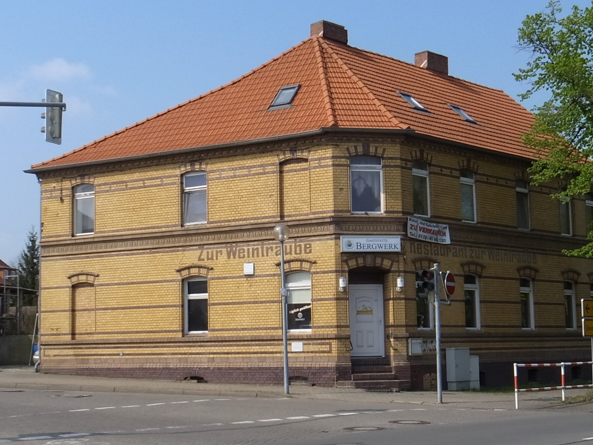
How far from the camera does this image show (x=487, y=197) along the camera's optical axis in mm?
31354

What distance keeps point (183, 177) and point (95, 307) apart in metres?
5.11

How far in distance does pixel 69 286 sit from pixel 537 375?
15.3 metres

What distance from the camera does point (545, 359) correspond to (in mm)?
33088

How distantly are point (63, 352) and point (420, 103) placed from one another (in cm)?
1388

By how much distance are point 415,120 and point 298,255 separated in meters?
5.55

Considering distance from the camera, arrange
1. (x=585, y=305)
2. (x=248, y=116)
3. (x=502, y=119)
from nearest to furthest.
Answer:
(x=585, y=305) → (x=248, y=116) → (x=502, y=119)

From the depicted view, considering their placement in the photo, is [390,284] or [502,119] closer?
[390,284]

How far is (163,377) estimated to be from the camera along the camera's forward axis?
3002cm

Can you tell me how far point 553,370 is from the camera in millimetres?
33992

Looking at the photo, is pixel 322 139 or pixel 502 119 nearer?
pixel 322 139

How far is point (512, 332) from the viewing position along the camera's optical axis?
31.7 meters

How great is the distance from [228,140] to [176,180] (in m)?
2.23

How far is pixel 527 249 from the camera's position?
3277 centimetres

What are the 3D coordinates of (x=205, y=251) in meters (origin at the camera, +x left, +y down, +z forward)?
(2.65, 0.84, 29.62)

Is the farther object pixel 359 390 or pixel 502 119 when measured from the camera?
pixel 502 119

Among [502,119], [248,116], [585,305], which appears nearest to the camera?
[585,305]

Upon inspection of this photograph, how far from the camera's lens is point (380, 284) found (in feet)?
91.6

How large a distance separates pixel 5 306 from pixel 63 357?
24.5 meters

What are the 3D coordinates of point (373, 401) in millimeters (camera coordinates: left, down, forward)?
(-1792, 4162, 23434)

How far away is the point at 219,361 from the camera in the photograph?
95.6ft

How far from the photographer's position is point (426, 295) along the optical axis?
2835cm

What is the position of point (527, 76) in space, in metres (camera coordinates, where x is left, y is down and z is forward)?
(-6.47, -4.09, 28.07)
